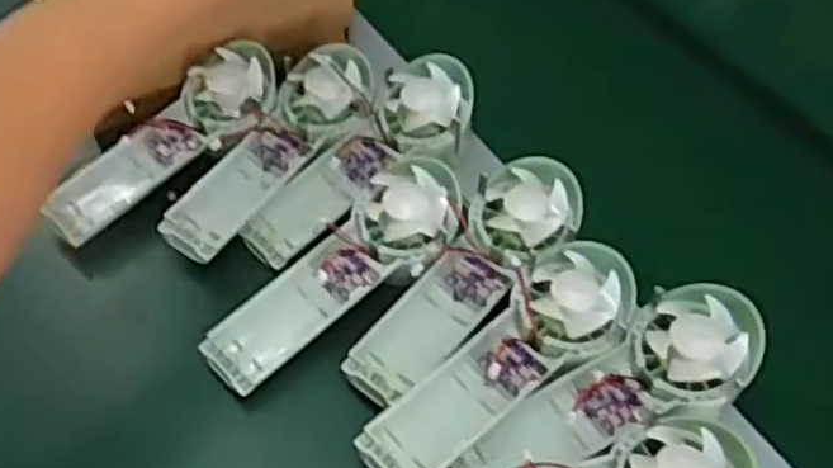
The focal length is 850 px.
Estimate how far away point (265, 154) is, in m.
0.52
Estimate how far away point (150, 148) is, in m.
0.54
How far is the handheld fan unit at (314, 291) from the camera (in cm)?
49.2
